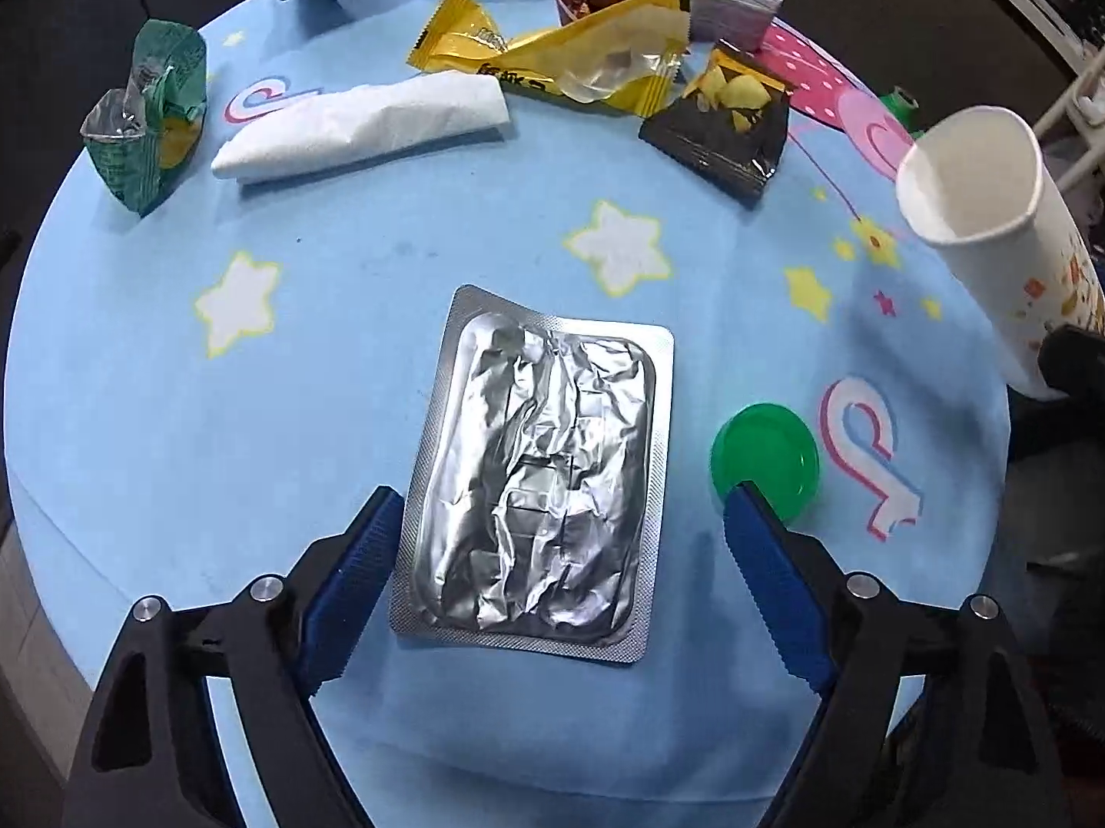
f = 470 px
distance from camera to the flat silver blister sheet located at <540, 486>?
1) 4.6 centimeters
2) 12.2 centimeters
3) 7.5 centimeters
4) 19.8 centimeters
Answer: 2
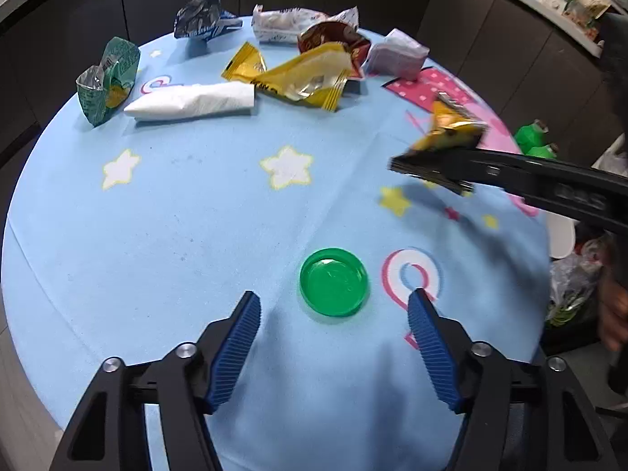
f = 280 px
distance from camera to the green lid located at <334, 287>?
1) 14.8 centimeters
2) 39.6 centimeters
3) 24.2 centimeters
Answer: 1
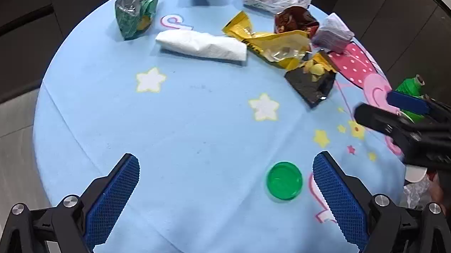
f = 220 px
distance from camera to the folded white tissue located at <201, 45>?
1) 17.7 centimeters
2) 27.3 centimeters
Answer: 2
